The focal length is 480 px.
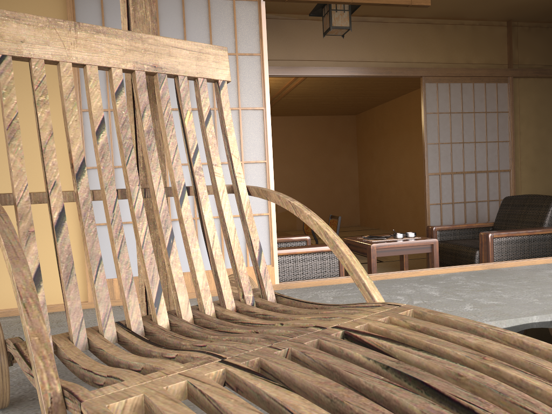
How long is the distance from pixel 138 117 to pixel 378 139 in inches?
352

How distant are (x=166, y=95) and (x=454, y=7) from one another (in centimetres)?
402

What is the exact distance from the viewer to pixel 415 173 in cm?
835

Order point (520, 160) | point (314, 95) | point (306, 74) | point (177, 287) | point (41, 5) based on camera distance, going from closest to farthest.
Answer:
point (177, 287), point (41, 5), point (306, 74), point (520, 160), point (314, 95)

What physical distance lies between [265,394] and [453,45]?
16.0 feet

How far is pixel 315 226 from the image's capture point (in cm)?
113

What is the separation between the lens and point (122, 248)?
1047 millimetres

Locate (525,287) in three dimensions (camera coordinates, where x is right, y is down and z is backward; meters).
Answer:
(1.25, 0.35, -2.39)

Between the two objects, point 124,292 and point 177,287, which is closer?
point 124,292

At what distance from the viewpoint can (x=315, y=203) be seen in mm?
10616

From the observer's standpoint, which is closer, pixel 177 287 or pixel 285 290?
pixel 177 287

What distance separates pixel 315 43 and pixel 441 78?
1.30m

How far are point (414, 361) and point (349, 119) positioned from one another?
34.1 feet

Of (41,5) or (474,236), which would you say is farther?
(474,236)

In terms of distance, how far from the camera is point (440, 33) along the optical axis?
4.67 metres

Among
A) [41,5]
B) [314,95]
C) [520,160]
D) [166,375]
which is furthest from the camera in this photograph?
[314,95]

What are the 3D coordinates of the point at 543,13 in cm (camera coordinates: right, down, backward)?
(260, -197, -465)

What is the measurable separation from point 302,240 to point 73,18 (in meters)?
2.33

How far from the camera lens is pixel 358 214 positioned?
35.6 feet

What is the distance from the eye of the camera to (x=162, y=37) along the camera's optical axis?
1225 mm

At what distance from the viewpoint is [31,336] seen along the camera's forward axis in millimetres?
648

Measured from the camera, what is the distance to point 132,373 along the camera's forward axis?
0.66 m

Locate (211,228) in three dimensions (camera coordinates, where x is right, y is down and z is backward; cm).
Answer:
(-16, 3, -119)
